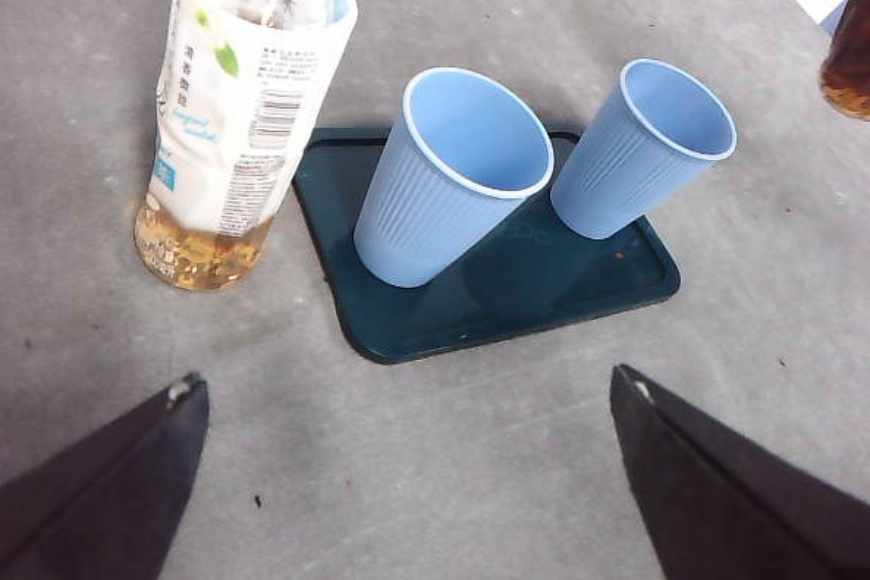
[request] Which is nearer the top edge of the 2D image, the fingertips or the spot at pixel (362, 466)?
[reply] the fingertips
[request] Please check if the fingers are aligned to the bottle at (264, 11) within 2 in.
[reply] nope
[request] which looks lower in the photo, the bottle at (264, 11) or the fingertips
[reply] the fingertips
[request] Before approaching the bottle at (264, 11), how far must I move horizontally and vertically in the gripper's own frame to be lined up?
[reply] left 2.0 in / up 2.4 in
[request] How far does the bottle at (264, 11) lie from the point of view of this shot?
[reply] 9.0 in
